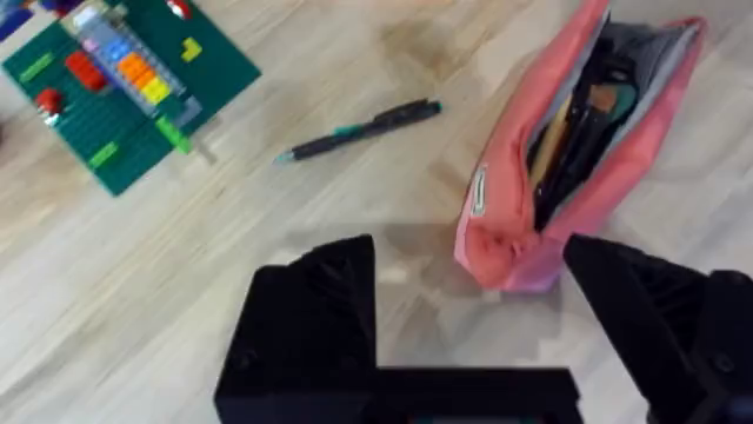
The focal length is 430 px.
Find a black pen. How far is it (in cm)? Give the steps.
Position in the image: (366, 127)
Edge pixels: (279, 156), (440, 103)
Span in the image = √((440 - 279)² + (156 - 103)²) = 169 px
Physical span ≈ 14.0 cm
Distance = focal length × physical span / span in the image = 430 × 14.0 / 169 = 35.6 cm
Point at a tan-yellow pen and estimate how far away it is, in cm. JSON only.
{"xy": [553, 140], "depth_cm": 31.8}
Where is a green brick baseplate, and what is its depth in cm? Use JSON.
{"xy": [115, 132], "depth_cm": 35.7}
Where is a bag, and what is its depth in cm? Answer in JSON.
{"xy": [506, 254], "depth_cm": 26.4}
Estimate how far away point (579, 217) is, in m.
0.27
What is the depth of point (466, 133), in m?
0.36
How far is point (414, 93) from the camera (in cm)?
36.4
